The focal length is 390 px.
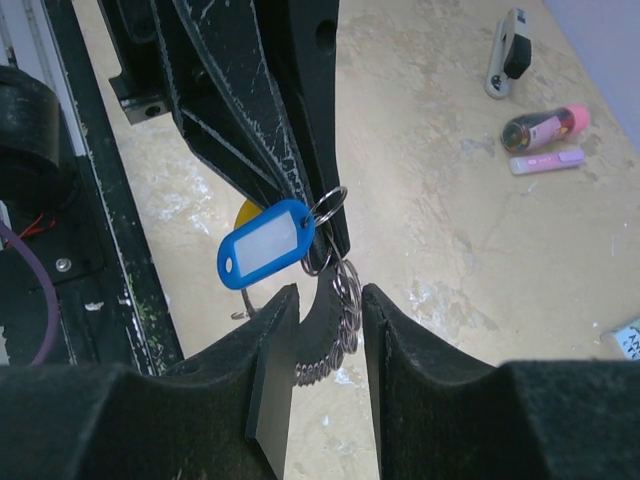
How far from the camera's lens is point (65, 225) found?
0.40m

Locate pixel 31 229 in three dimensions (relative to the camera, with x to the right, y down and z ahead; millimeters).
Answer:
(-291, -16, 383)

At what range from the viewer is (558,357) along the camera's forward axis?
0.47 metres

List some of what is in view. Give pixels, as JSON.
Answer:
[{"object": "keyring", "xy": [348, 284]}]

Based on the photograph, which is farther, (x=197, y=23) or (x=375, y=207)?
(x=375, y=207)

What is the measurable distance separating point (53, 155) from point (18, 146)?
27 mm

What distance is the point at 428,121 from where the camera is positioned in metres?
0.54

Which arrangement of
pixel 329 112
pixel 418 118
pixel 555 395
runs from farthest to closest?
pixel 418 118 > pixel 329 112 > pixel 555 395

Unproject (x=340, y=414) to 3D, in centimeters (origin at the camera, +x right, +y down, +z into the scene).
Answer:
(1.4, 17.5, 40.4)

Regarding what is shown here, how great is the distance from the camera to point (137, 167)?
44.0cm

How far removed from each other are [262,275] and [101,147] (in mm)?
401

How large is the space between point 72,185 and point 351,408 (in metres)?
0.37

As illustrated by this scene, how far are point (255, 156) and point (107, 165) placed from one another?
1.226 ft

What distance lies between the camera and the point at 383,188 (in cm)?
49.2

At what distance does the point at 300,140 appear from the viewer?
0.13 meters

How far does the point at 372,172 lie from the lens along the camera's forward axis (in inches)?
19.50

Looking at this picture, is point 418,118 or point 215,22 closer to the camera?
point 215,22

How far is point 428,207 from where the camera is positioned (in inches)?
19.56
